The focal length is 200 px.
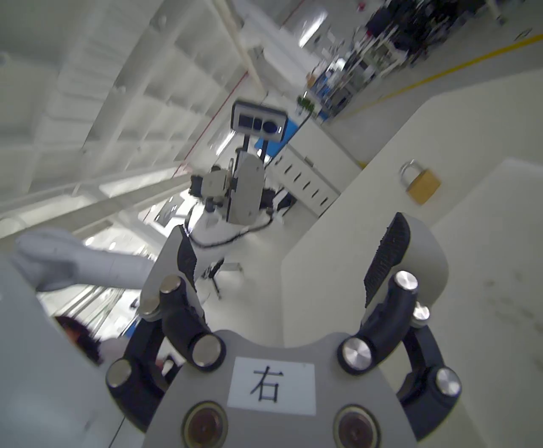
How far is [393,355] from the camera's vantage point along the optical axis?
0.632 feet

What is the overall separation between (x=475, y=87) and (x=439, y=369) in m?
0.52

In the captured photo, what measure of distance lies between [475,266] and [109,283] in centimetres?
63.4

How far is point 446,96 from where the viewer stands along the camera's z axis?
1.383 ft

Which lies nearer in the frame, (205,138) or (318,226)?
(318,226)

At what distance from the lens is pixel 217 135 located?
221.17 inches

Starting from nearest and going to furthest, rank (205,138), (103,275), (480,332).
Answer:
(480,332), (103,275), (205,138)

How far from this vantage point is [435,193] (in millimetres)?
282

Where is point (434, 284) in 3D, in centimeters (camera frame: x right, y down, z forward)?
(6.2, 2.9, 7.5)

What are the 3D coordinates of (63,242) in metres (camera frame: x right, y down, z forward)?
(-0.474, 0.073, 0.423)

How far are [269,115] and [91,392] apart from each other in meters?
0.47

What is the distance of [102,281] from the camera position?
1.434ft

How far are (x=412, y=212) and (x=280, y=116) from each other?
0.772 ft

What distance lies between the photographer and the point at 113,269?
44.2 centimetres

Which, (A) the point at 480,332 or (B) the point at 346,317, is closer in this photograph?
(A) the point at 480,332

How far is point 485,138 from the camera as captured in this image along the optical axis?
0.865 ft

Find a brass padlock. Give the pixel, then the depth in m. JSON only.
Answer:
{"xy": [420, 182], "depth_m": 0.291}

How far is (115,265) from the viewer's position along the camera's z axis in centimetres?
44.7
